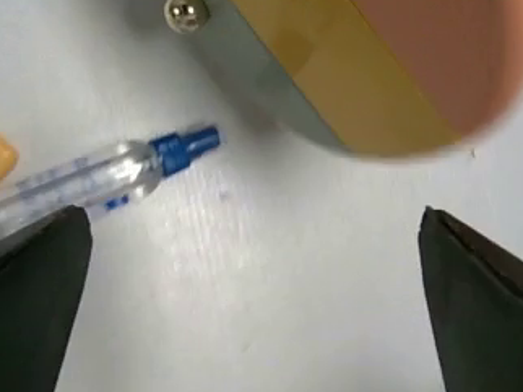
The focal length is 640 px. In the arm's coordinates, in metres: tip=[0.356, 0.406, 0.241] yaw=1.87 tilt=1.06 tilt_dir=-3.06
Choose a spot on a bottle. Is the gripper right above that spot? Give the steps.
Bottle: at (86, 181)
Spot straight below the gripper: (126, 232)
Offset right in the image ~ -0.024 m
Offset up in the image ~ 0.025 m
Image right, in the arm's axes = (cos(yaw), sin(yaw)) = (cos(1.87), sin(1.87)) = (-0.295, 0.956)
Image up, in the arm's axes = (-sin(yaw), cos(yaw)) = (-0.956, -0.295)
Move = offset right * image right + offset up * image up = -0.024 * (-0.295, 0.956) + 0.025 * (-0.956, -0.295) = (-0.017, -0.030) m
Goal = tip + move = (0.356, 0.406) + (-0.017, -0.030) = (0.339, 0.376) m
Length of the move = sqrt((-0.017)**2 + (-0.030)**2) = 0.034 m
Lined up (within 0.02 m)? 0.034 >= 0.02, so no
